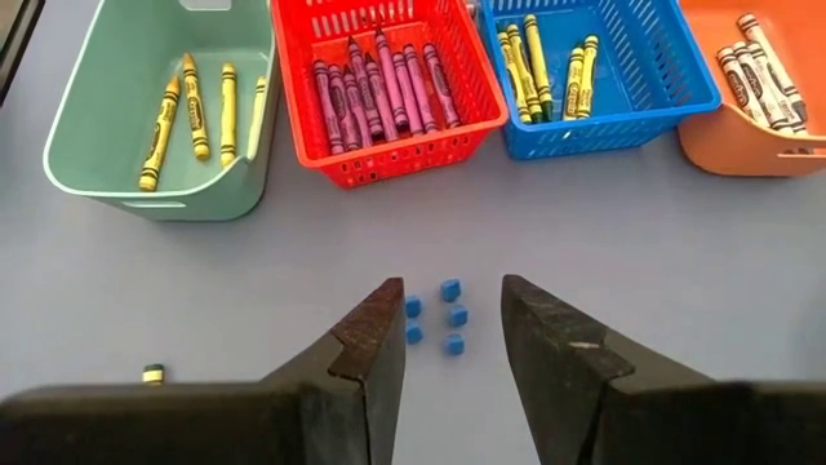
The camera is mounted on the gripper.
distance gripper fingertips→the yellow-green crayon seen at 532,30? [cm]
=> Around 26.2cm
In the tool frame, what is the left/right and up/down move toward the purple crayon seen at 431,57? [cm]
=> Right 0.2cm / up 6.8cm
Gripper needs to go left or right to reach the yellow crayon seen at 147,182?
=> Left
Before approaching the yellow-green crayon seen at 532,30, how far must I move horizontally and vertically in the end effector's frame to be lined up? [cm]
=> Right 7.5cm / up 8.6cm
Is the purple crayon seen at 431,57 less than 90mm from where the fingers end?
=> No
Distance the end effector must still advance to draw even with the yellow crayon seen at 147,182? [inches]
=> Around 6.4in
